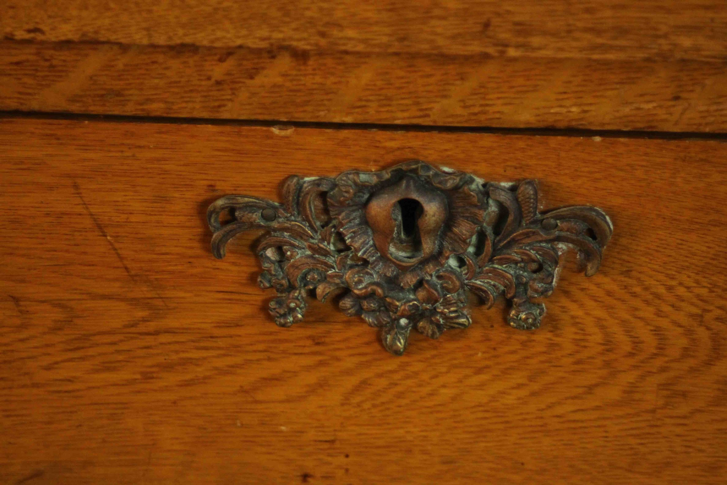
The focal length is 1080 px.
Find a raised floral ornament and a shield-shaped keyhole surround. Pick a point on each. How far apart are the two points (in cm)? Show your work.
Raised floral ornament: pixel (411, 245), depth: about 26.9 cm
Shield-shaped keyhole surround: pixel (406, 221), depth: about 27.0 cm
Difference across the image: about 0.6 cm
Depth difference = 27.0 - 26.9 = 0.1 cm
Total distance = sqrt(difference across the image^2 + depth difference^2) = sqrt(0.6^2 + 0.1^2) = 0.6 cm
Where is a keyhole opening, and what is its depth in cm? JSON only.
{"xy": [407, 230], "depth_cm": 27.0}
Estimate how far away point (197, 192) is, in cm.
27.1
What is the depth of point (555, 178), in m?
0.26
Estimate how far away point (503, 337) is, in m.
0.28
